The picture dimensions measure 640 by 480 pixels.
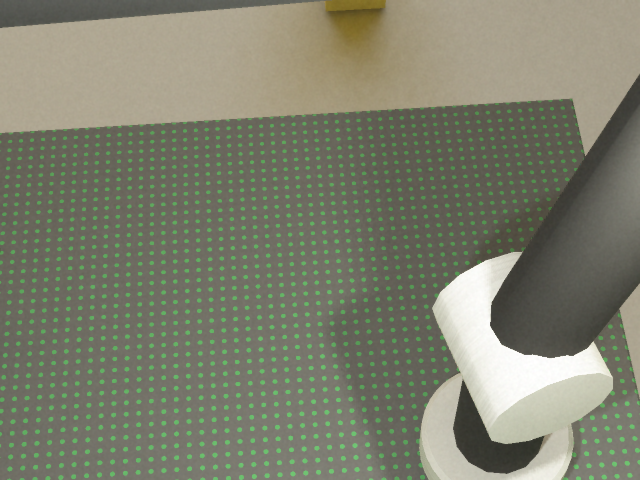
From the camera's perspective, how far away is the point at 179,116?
6.945ft

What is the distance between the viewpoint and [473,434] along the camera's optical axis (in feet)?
2.875

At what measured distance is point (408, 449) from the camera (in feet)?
3.147

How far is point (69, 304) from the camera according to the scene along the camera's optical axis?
103.0 centimetres

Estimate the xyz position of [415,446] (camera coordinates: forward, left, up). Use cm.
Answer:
(96.0, -7.3, -15.9)

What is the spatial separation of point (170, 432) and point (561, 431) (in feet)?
0.977

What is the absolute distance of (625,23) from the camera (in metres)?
2.218

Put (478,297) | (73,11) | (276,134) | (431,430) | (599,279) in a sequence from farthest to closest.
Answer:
(276,134)
(431,430)
(478,297)
(599,279)
(73,11)

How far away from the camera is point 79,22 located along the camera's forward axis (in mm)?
2232

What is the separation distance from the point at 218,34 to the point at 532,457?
1.443 m

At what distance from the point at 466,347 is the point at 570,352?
0.221 feet

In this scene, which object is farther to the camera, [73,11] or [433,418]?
[433,418]

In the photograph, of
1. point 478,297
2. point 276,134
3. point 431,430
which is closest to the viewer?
point 478,297

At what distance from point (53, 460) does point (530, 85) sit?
1.385m

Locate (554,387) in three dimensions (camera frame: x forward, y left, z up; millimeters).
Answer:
(760, -142, -90)

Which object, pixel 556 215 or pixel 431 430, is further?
pixel 431 430

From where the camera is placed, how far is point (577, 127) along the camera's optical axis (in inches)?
44.19

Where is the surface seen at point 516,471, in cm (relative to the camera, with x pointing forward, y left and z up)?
(91.2, -14.3, -16.9)

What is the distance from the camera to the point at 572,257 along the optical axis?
2.294 feet

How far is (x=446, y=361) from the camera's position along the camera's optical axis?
999 millimetres

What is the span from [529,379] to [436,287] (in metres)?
0.282

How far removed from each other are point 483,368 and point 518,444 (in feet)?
0.367
